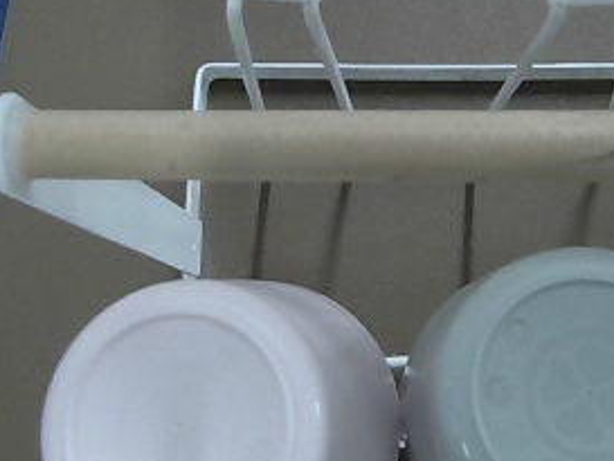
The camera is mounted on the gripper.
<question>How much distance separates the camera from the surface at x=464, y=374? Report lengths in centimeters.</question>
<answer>around 19.8 centimeters</answer>
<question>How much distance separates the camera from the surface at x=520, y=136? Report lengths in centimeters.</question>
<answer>around 18.6 centimeters</answer>
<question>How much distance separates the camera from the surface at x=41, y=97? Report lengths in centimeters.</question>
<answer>around 38.9 centimeters</answer>
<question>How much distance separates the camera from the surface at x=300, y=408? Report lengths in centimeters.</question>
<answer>around 20.1 centimeters</answer>
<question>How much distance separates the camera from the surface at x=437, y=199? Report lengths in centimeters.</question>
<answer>around 36.0 centimeters</answer>
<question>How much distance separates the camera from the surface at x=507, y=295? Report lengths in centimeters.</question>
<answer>around 20.0 centimeters</answer>
